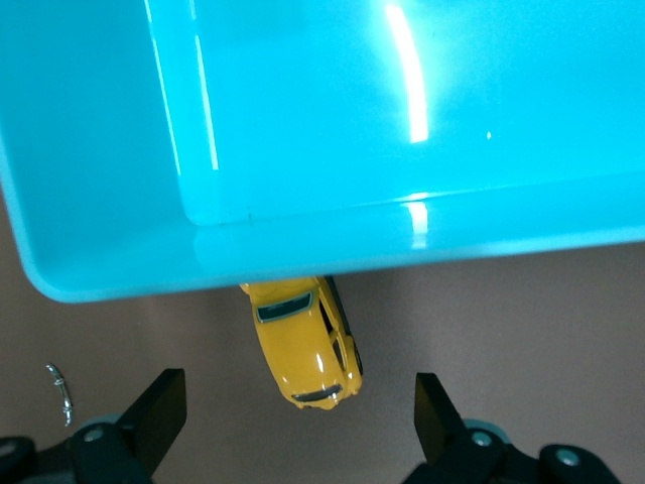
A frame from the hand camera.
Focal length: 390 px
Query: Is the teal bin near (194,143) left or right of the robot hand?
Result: left
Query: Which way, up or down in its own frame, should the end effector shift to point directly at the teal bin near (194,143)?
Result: up
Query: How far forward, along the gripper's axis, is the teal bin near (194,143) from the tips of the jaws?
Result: around 2.3 in
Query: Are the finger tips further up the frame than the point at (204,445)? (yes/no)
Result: yes
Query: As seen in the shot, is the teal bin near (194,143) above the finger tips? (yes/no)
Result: yes
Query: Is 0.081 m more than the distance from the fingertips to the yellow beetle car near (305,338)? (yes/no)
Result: yes
